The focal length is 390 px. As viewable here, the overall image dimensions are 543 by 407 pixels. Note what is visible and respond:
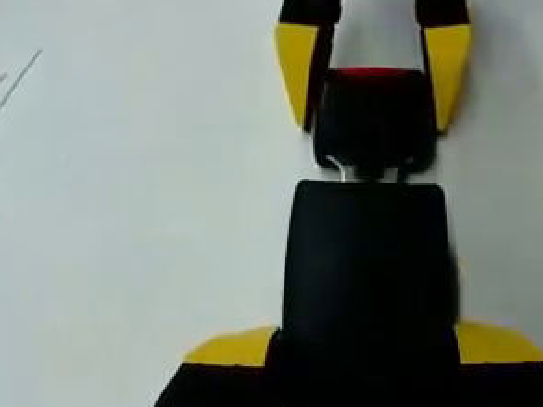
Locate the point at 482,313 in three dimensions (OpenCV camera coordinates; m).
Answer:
(0.072, 0.042, 0.122)

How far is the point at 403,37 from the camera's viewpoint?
211 millimetres

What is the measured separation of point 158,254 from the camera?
0.540ft

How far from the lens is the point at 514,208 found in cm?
14.0

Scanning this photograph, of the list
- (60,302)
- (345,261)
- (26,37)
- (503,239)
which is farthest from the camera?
(26,37)

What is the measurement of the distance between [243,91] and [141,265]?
10.8 centimetres

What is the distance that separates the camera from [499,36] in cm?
19.8

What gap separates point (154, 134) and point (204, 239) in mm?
75

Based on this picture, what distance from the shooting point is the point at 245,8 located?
0.26 metres

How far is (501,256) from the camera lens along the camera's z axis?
131mm

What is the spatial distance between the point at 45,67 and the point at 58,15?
108mm

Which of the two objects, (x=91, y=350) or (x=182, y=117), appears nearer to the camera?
(x=91, y=350)

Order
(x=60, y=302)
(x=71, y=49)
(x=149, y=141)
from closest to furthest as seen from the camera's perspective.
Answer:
(x=60, y=302), (x=149, y=141), (x=71, y=49)

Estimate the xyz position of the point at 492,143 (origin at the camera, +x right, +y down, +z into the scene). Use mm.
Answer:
(101, -26, 159)

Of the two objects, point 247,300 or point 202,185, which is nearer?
point 247,300

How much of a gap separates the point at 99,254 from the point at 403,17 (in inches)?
8.86

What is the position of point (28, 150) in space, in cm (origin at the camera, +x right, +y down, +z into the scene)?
(-16.3, -2.6, 22.4)

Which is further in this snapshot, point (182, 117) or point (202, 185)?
point (182, 117)

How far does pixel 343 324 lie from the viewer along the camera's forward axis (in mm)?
101

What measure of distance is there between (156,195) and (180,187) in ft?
0.04

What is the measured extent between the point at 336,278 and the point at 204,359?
0.04 metres

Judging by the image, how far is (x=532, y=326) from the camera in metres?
0.11

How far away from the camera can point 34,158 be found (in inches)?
8.59
